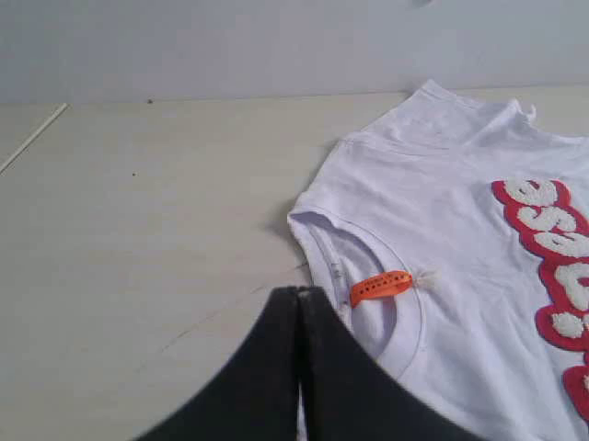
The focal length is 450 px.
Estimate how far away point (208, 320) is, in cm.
34.3
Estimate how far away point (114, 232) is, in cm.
43.4
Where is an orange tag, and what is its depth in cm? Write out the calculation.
Location: (380, 288)
Endpoints: (350, 295), (412, 278)
Span in pixels = sqrt((412 - 350)^2 + (295 - 278)^2) = 64 px
Physical span ≈ 5.1 cm
Depth = focal length * physical span / span in pixels = 450 * 5.1 / 64 = 35.9 cm
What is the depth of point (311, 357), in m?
0.083
